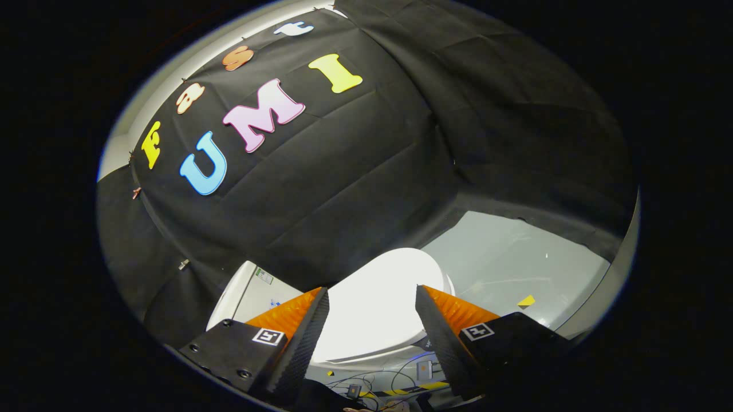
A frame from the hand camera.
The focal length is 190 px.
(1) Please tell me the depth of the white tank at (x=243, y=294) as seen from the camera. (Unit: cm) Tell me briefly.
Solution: The estimated depth of the white tank at (x=243, y=294) from the camera is 38.7 cm.
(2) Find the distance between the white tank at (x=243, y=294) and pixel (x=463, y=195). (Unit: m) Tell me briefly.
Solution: From the white tank at (x=243, y=294) to pixel (x=463, y=195) it is 1.208 m.
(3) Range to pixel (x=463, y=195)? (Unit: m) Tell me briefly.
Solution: In this image, the depth of pixel (x=463, y=195) is roughly 1.059 m.
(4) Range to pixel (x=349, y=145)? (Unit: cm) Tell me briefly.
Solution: The estimated depth of pixel (x=349, y=145) from the camera is 79.7 cm.
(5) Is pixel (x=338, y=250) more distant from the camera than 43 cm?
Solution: yes
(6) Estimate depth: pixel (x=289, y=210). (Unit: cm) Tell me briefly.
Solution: From the viewpoint of this photo, pixel (x=289, y=210) is 83.2 cm away.
